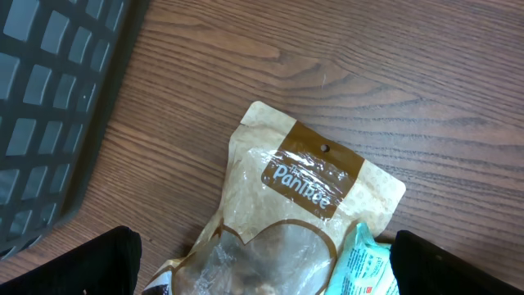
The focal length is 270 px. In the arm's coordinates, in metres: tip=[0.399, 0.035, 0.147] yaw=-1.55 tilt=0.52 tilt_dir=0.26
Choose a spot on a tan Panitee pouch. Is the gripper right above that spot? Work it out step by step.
Tan Panitee pouch: at (304, 188)
Spot straight below the gripper: (282, 195)
Gap right in the image ≈ 0.019 m
Gap up in the image ≈ 0.006 m
Image right, in the arm's axes = (cos(yaw), sin(yaw)) = (cos(-1.55), sin(-1.55)) = (0.021, -1.000)
Image up, in the arm's axes = (-sin(yaw), cos(yaw)) = (1.000, 0.021)
Move = gap right × image right + gap up × image up = 0.019 × (0.021, -1.000) + 0.006 × (1.000, 0.021) = (0.006, -0.019) m
Target = tip + move = (0.399, 0.035) + (0.006, -0.019) = (0.405, 0.016) m
Distance to move = √(0.006² + (-0.019)²) = 0.01992 m
Lined up (within 0.02 m)? 0.01992 < 0.02, so yes
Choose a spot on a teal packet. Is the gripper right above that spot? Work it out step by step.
Teal packet: at (363, 275)
Spot straight below the gripper: (282, 195)
Gap right in the image ≈ 0.064 m
Gap up in the image ≈ -0.060 m
Image right, in the arm's axes = (cos(yaw), sin(yaw)) = (cos(-1.55), sin(-1.55)) = (0.021, -1.000)
Image up, in the arm's axes = (-sin(yaw), cos(yaw)) = (1.000, 0.021)
Move = gap right × image right + gap up × image up = 0.064 × (0.021, -1.000) + (-0.060) × (1.000, 0.021) = (-0.059, -0.065) m
Target = tip + move = (0.399, 0.035) + (-0.059, -0.065) = (0.340, -0.030) m
Distance to move = √((-0.059)² + (-0.065)²) = 0.088 m
Lined up (within 0.02 m)? 0.088 ≥ 0.02, so no
